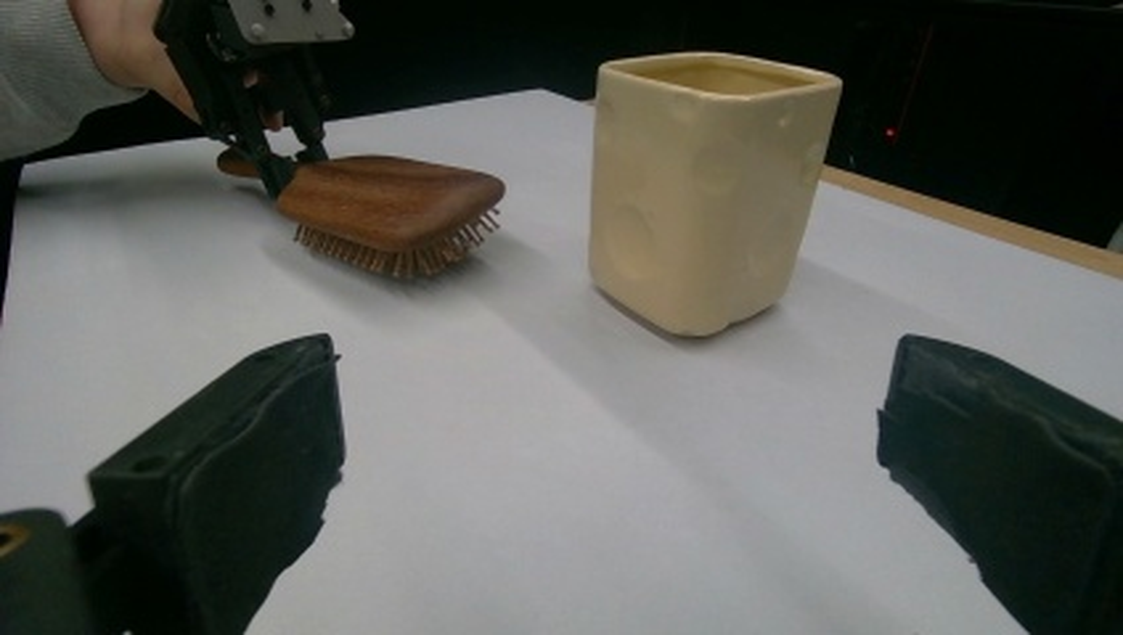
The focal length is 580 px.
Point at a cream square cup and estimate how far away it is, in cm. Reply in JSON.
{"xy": [716, 120], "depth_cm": 20.5}
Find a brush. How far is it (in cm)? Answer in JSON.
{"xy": [395, 215], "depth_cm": 28.8}
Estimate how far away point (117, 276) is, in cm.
31.1
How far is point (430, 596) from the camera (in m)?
0.162
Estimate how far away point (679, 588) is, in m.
0.164
